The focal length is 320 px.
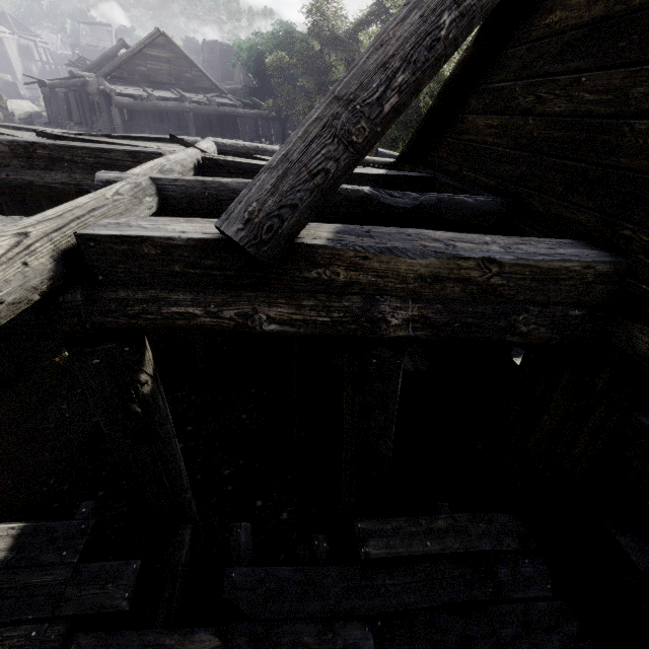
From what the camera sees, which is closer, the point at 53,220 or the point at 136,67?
the point at 53,220

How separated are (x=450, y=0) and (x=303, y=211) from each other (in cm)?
163

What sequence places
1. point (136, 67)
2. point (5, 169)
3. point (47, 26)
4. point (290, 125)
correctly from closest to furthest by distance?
point (5, 169), point (136, 67), point (290, 125), point (47, 26)

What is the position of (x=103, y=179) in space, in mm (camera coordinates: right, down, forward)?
(-2348, -1539, 3455)

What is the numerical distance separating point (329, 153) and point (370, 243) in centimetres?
66

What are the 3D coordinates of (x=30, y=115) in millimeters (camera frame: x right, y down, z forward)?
(-23692, -16899, 26188)

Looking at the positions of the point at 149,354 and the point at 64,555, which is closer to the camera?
the point at 149,354

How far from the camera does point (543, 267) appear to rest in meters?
2.52

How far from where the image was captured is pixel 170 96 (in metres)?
21.3

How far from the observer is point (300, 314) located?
8.02 feet

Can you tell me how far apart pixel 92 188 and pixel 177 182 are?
3.01 m

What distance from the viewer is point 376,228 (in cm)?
265

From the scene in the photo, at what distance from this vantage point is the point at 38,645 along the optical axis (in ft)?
8.61

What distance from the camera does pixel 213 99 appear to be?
75.4ft

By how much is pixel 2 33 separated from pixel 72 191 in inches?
2737

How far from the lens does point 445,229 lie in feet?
13.3

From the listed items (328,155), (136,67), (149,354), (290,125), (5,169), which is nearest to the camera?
(328,155)

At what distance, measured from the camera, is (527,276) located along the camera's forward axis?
2.54 meters

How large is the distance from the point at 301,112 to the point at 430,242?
1033 inches

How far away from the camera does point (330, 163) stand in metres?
2.03

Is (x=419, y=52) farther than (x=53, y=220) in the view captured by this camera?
No

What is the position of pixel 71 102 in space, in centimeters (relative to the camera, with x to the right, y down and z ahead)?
(-2260, -1979, 2898)

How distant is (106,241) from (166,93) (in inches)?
1034
